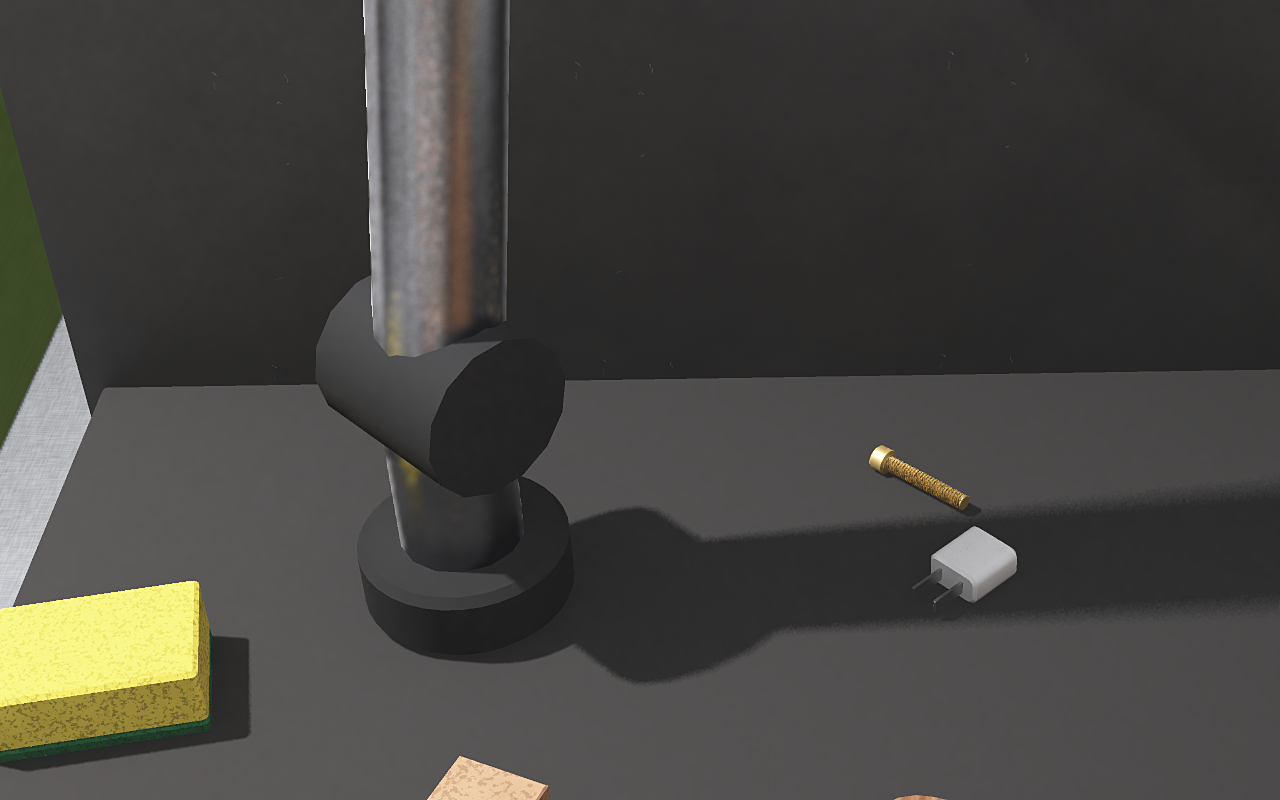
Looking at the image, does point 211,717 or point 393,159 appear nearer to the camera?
point 393,159

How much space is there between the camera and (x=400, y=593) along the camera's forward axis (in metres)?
0.967

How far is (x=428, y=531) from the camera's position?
0.961m

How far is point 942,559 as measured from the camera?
3.242 feet

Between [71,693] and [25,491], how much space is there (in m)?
1.654

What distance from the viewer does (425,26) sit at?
826 millimetres

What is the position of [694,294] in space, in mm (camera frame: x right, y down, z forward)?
(28, -54, 1101)

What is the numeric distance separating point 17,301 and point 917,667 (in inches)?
75.33

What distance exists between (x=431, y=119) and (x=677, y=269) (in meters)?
0.269

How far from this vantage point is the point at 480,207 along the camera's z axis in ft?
2.871

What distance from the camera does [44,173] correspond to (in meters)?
1.079

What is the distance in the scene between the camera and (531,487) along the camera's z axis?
3.337 feet

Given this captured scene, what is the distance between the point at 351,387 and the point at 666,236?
0.218 m

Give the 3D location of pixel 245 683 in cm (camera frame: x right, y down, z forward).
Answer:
(-17.7, 12.7, 97.6)

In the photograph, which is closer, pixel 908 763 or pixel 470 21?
pixel 470 21

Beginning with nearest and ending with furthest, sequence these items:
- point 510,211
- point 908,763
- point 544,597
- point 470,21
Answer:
point 470,21 → point 908,763 → point 544,597 → point 510,211

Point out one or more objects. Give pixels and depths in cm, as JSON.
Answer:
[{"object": "plug", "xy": [969, 567], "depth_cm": 98.2}]

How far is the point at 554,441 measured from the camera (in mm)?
1100
